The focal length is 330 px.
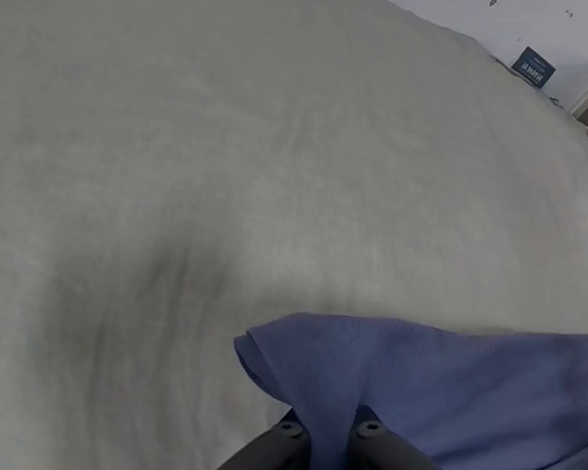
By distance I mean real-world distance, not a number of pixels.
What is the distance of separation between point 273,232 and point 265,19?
1.079ft

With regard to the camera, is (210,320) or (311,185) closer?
(210,320)

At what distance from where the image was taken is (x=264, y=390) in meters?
0.15

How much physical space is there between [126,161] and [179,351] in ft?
0.42

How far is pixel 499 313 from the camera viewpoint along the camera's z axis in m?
0.23

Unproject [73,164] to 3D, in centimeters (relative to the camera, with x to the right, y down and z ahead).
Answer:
(-14.5, -4.9, 18.5)

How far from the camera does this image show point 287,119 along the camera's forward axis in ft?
0.88

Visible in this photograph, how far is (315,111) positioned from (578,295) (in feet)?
1.24

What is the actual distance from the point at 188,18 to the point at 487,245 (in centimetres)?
40.8

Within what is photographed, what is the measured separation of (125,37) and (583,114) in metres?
1.48

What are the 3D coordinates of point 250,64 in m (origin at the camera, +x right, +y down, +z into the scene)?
(-0.046, -0.169, 0.300)

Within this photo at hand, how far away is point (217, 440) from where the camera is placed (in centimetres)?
13.3

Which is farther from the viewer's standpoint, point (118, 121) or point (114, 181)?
point (118, 121)

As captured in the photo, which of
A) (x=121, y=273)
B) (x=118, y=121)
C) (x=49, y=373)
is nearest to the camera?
(x=49, y=373)

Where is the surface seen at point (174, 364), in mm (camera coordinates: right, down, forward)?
(-60, 62, 147)

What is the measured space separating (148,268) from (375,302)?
0.14 m

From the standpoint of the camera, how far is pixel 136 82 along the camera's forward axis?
0.24m

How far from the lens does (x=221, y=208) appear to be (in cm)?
20.3

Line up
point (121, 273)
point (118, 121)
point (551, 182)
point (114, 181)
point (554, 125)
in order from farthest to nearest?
1. point (554, 125)
2. point (551, 182)
3. point (118, 121)
4. point (114, 181)
5. point (121, 273)

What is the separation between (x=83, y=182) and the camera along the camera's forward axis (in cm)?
18.2

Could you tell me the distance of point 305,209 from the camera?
0.733 feet

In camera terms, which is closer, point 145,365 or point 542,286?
point 145,365

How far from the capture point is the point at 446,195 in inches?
11.38
